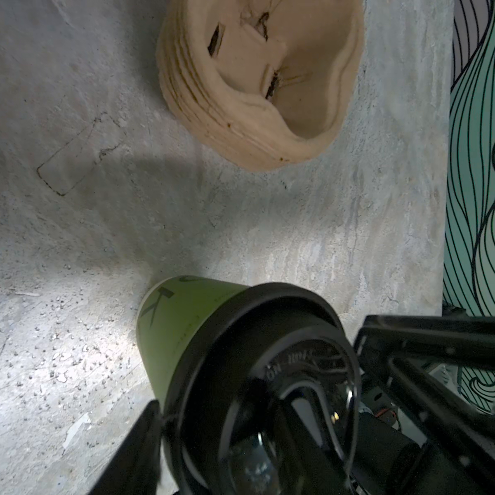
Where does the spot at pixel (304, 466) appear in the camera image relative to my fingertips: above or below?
In the camera image, the spot at pixel (304, 466) is below the fingertips.
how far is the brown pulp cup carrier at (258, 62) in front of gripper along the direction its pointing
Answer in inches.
The brown pulp cup carrier at (258, 62): 6.0 inches.
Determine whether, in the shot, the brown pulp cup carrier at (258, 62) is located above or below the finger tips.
The brown pulp cup carrier at (258, 62) appears above the finger tips in the shot.
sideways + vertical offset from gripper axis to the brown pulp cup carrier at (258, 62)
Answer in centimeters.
Move 3.0 centimeters to the right and 11.0 centimeters up.
